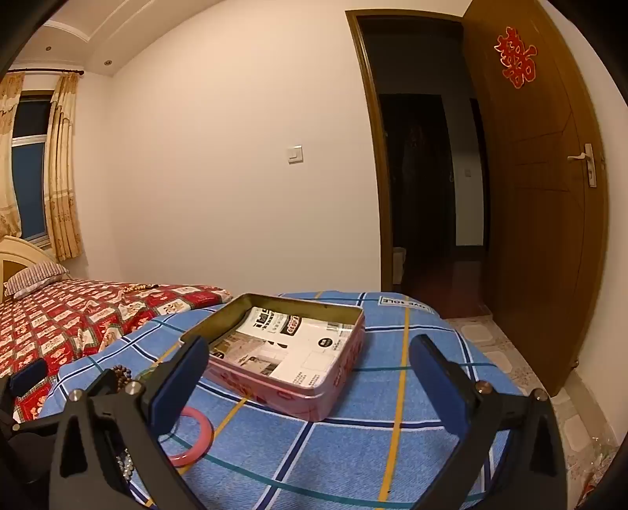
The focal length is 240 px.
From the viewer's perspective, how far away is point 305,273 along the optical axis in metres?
1.425

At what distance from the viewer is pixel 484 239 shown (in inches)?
94.02

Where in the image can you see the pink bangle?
(196, 439)

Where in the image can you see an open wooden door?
(529, 195)

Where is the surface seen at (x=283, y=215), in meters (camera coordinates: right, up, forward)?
(-0.129, 0.298, 1.344)

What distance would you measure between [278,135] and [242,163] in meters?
0.275

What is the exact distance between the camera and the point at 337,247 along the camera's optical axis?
4.361ft

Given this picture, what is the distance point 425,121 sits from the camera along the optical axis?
215.8 centimetres

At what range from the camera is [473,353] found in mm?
217

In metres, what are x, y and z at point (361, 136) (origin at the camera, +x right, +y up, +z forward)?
(0.289, 0.691, 1.106)

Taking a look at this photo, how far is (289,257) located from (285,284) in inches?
6.98

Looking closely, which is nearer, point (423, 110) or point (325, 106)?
point (325, 106)

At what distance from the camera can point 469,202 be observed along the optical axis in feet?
7.601

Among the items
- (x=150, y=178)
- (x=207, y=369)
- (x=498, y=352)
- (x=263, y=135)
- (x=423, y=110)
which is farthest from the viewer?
(x=423, y=110)

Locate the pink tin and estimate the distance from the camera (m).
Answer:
[314, 392], 0.175 m

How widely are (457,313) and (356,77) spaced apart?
1.575 meters

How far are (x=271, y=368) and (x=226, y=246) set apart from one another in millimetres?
1345

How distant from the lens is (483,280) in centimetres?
178.6

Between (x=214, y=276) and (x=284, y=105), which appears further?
(x=214, y=276)

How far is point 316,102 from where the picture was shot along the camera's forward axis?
109.5cm
